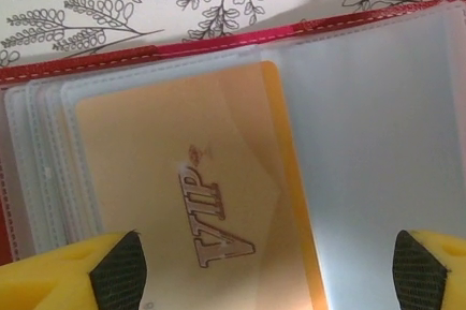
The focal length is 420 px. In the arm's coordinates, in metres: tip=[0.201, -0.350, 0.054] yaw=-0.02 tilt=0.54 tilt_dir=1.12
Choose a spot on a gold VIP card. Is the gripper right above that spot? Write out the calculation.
Gold VIP card: pixel (191, 156)
Going straight down, the gripper lands at: (249, 223)
Offset right in the picture ≈ -0.015 m
Offset up in the picture ≈ 0.020 m
Picture right, in the arm's axes = (cos(yaw), sin(yaw)) = (cos(-0.02), sin(-0.02)) = (1.000, -0.020)
Picture up, in the arm's axes = (-sin(yaw), cos(yaw)) = (0.020, 1.000)
Move = offset right * picture right + offset up * picture up = -0.015 * (1.000, -0.020) + 0.020 * (0.020, 1.000) = (-0.015, 0.020) m
New position = tip + move = (0.201, -0.350) + (-0.015, 0.020) = (0.186, -0.330) m
Distance to move = sqrt((-0.015)^2 + 0.020^2) = 0.025 m
Lined up (within 0.02 m)? 0.025 >= 0.02, so no
